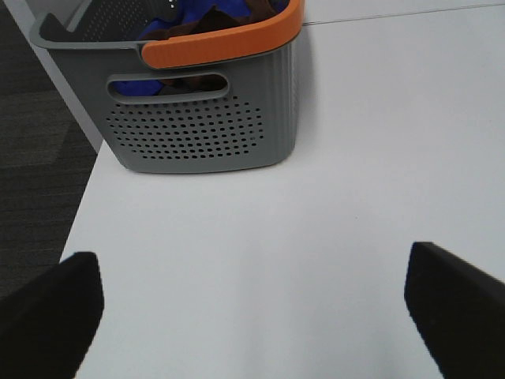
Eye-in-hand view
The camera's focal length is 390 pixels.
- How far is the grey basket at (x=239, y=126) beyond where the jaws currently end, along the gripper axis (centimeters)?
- The grey basket at (x=239, y=126): 31.1 cm.
